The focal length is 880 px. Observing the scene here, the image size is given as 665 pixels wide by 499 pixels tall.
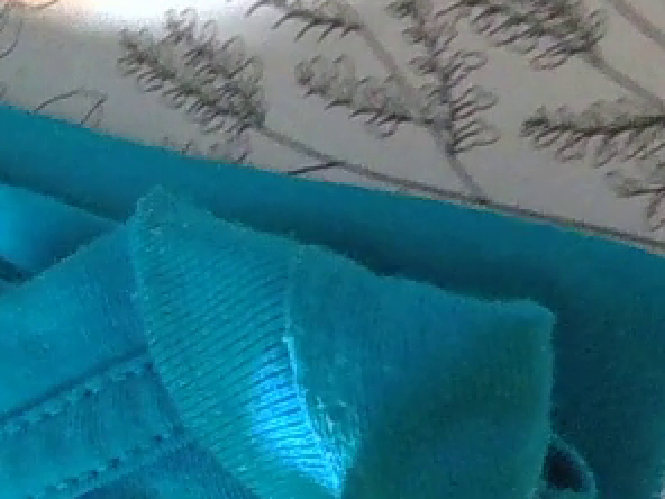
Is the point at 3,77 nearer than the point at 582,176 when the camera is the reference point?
No

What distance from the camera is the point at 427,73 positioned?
10.6 cm

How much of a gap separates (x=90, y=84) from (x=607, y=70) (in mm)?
77

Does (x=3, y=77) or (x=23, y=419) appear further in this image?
(x=3, y=77)

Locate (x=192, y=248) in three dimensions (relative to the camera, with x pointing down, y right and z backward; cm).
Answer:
(0.0, -1.3, -8.5)

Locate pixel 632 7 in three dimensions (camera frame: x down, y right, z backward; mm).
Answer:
(-26, 32, -92)

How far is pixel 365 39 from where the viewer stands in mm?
110

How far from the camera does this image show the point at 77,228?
0.11 m

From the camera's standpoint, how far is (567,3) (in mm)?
95

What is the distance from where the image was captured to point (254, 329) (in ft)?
0.26

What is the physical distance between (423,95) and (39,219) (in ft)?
0.17

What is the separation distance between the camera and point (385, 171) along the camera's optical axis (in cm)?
11.4

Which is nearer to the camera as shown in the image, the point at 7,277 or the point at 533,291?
the point at 533,291

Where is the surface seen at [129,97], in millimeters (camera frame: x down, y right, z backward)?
(-22, -29, -132)

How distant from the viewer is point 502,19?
0.10m

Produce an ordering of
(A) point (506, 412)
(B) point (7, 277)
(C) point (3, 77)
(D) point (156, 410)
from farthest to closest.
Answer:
(C) point (3, 77) > (B) point (7, 277) > (D) point (156, 410) > (A) point (506, 412)

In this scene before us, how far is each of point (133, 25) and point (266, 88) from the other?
0.91 inches

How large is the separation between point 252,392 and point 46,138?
6.6cm

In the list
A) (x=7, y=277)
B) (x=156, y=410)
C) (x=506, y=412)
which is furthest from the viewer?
(x=7, y=277)

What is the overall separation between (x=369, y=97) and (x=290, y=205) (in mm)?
17

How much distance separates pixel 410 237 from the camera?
10.4 centimetres

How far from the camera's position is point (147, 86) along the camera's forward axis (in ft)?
0.42

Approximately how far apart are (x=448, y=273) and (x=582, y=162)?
0.02 metres
